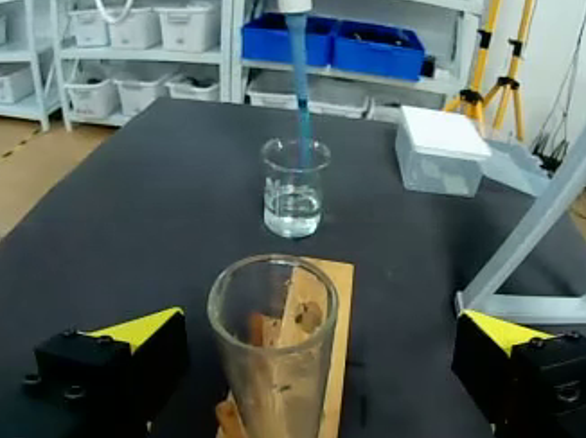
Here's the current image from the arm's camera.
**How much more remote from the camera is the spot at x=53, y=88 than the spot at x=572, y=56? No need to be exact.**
0.5 metres

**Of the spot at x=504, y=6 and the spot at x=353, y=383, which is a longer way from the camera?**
the spot at x=504, y=6

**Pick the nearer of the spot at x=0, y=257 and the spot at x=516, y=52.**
the spot at x=0, y=257

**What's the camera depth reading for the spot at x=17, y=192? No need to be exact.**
1.6 metres

